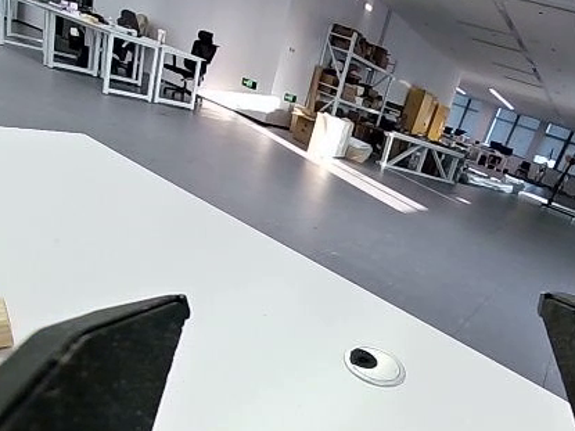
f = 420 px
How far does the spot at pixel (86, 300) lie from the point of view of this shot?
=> 14.1 in
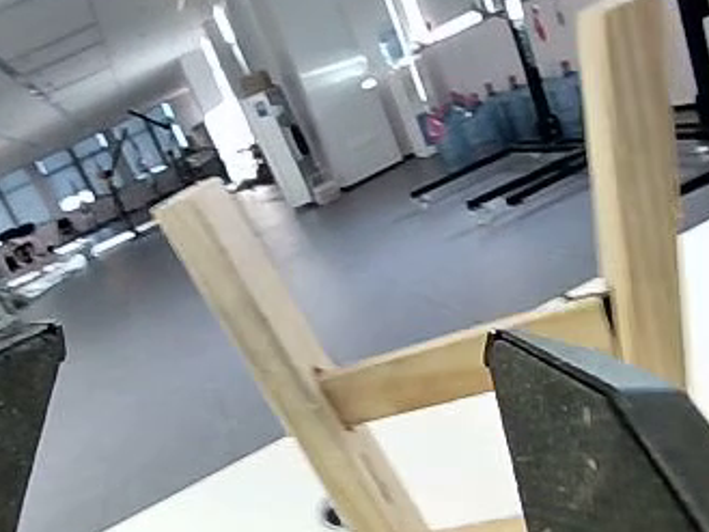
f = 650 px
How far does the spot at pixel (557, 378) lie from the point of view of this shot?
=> 3.3 in
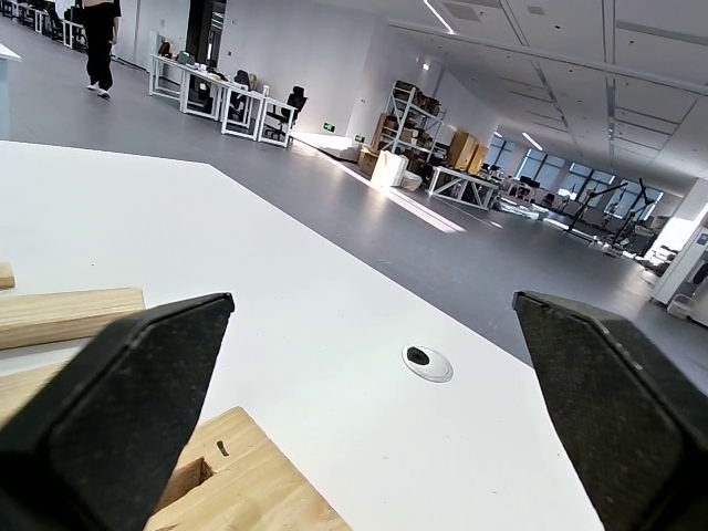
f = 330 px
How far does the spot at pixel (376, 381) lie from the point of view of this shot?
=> 12.3 in
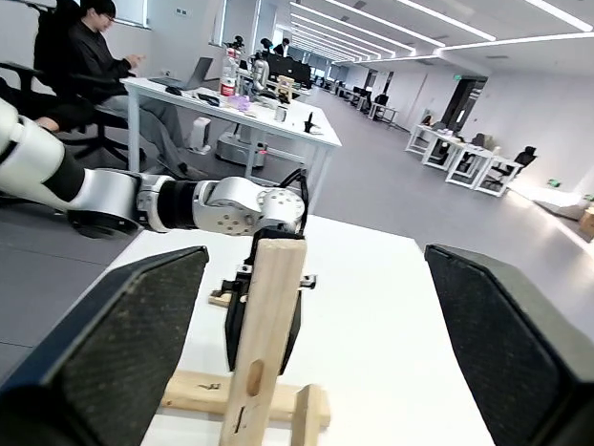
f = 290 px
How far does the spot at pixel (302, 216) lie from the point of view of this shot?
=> 14.0 in
